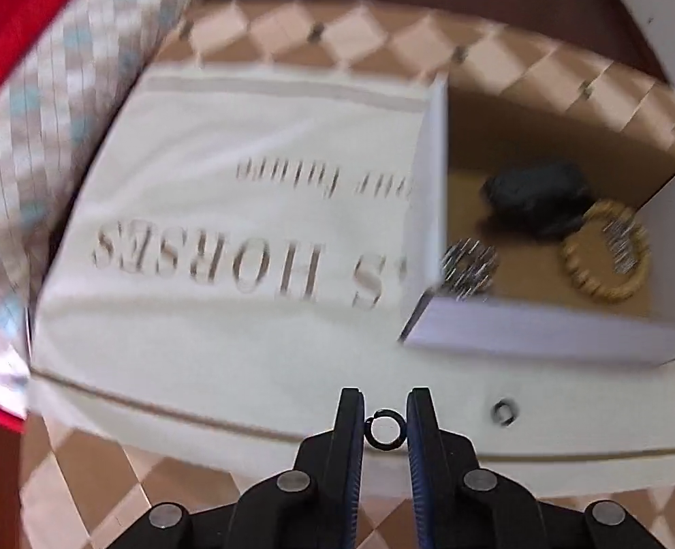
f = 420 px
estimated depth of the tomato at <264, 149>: Not found.
